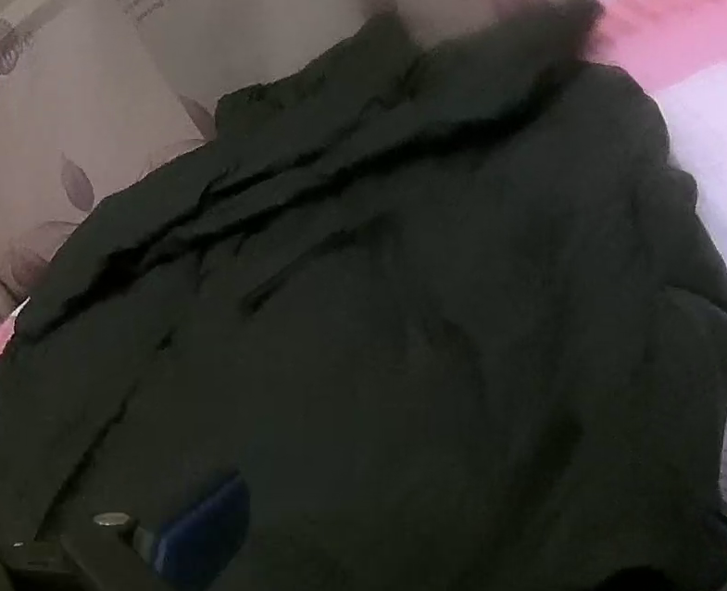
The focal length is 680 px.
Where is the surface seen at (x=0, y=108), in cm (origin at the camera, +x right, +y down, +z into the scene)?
(-53.1, -26.8, 87.6)

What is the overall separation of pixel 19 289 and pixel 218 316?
79.6 cm

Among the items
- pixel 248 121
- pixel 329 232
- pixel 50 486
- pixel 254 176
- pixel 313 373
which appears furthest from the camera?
pixel 248 121

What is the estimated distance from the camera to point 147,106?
84.5 centimetres

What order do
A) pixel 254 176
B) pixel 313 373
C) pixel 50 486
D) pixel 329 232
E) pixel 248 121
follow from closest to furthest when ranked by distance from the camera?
pixel 313 373 < pixel 50 486 < pixel 329 232 < pixel 254 176 < pixel 248 121

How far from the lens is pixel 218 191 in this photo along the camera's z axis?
488 millimetres

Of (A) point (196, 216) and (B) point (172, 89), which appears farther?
(B) point (172, 89)

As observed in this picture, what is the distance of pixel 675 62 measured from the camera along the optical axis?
385 mm

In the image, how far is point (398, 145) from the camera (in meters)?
0.400

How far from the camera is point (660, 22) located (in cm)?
47.1

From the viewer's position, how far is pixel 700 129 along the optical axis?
0.292 meters

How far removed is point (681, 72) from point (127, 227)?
16.80 inches

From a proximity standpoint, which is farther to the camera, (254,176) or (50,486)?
(254,176)

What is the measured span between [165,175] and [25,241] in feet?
1.748

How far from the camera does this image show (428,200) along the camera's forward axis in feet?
1.110

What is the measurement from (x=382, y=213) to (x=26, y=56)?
73.2 cm

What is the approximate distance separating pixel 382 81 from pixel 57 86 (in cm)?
57.3

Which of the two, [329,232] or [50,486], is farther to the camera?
[329,232]

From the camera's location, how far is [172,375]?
1.055ft

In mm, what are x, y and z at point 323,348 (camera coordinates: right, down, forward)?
(-15, 20, 257)

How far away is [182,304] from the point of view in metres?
0.411

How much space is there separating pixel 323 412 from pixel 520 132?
21.0cm

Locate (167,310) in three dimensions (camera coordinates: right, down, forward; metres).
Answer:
(-0.123, 0.009, 0.419)
